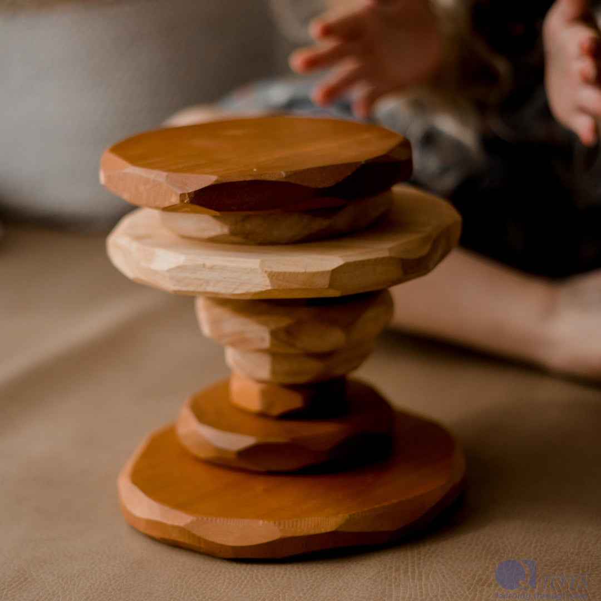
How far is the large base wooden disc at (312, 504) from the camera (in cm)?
74.0
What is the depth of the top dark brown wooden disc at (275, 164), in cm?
70.7
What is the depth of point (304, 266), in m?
0.703
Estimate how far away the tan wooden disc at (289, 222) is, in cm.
71.4
